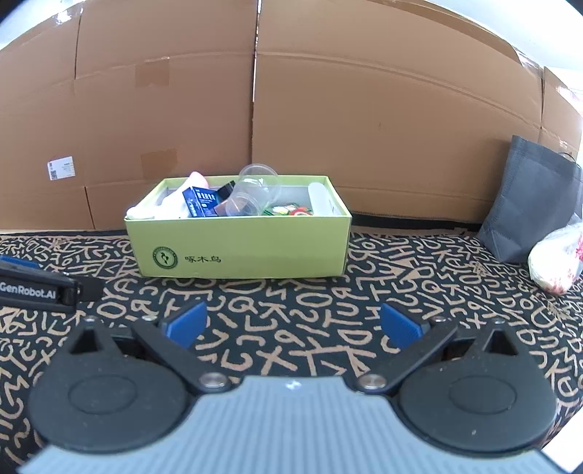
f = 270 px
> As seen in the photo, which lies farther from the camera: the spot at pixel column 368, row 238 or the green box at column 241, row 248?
The spot at pixel column 368, row 238
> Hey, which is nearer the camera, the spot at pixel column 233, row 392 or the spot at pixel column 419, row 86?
The spot at pixel column 233, row 392
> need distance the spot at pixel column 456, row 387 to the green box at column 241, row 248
29.6 centimeters
